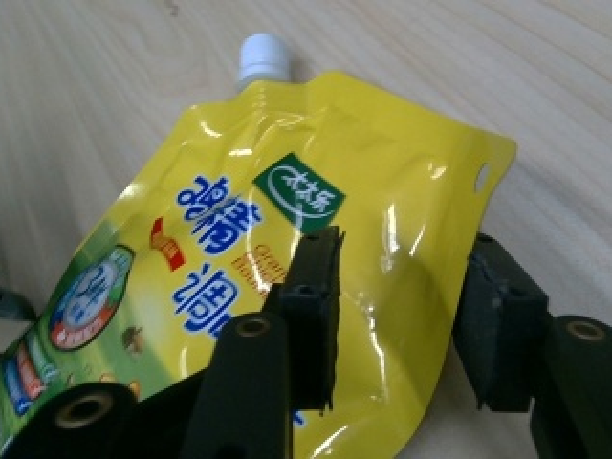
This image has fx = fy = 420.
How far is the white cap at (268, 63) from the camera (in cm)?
17.0
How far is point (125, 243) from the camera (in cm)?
15.9
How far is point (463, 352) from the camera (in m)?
0.088
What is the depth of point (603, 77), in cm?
13.8
